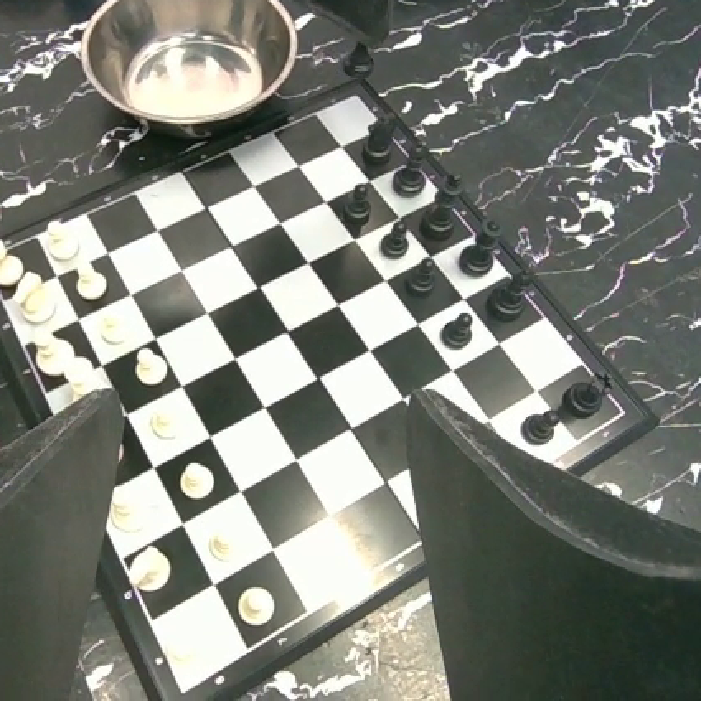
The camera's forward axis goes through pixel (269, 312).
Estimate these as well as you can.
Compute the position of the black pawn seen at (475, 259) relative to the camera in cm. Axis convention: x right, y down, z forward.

(11.6, -3.0, 40.3)

